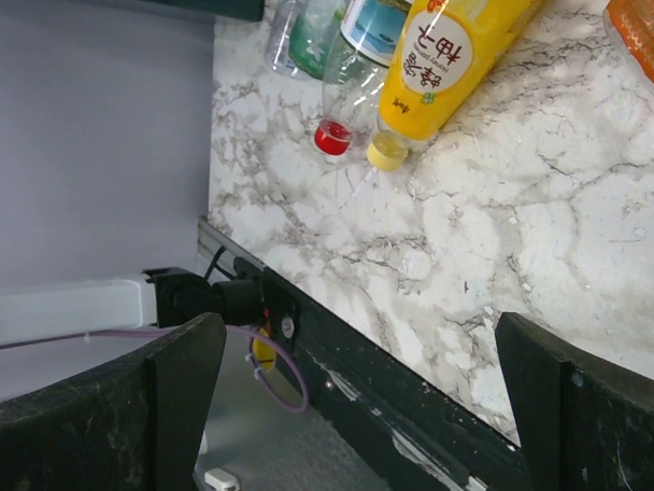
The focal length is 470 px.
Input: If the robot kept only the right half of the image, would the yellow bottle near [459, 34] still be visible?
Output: Yes.
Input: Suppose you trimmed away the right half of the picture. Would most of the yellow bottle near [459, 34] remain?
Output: No.
